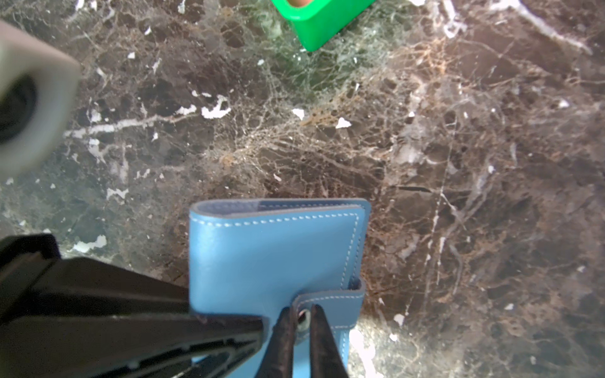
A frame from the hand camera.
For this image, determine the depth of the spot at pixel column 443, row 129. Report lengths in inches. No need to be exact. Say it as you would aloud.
five inches

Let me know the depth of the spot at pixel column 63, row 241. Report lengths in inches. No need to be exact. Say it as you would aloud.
seven inches

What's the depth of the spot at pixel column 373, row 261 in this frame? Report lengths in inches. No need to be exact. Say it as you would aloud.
five inches

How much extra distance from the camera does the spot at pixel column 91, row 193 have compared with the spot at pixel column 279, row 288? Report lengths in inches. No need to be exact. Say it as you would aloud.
three inches

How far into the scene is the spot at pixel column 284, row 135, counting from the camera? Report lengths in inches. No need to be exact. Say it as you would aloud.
five inches

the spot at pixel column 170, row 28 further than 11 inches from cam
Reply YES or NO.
NO

